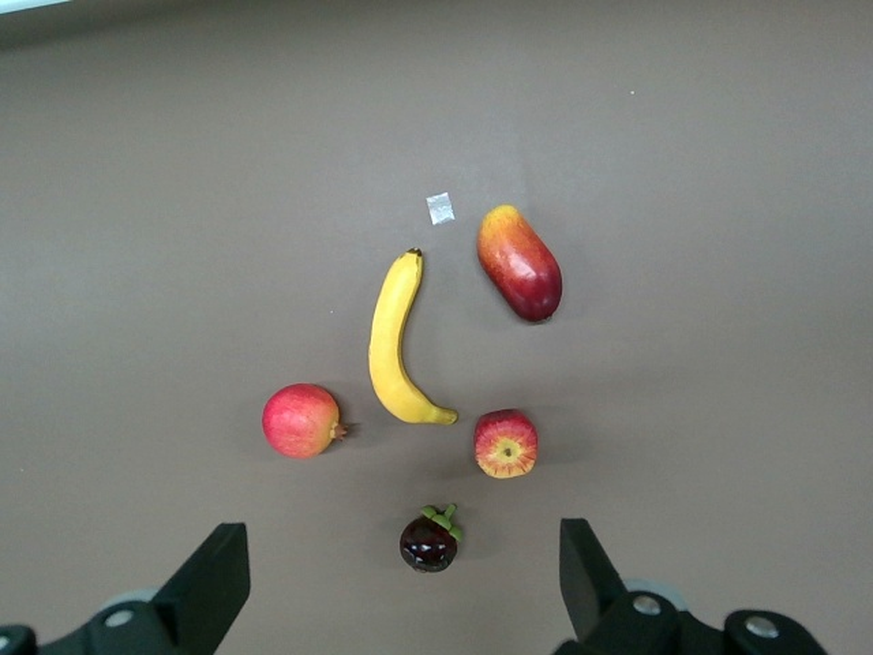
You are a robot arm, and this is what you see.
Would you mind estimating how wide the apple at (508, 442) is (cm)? 6.3 centimeters.
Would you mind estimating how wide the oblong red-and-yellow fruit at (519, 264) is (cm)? 6.2 centimeters.
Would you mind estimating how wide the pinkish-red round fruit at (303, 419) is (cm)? 7.9 centimeters.
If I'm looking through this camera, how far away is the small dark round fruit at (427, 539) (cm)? 54.1 centimeters.
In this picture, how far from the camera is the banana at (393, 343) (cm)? 54.8 centimeters.
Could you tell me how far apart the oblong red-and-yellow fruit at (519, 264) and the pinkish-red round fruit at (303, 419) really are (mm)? 262 millimeters.
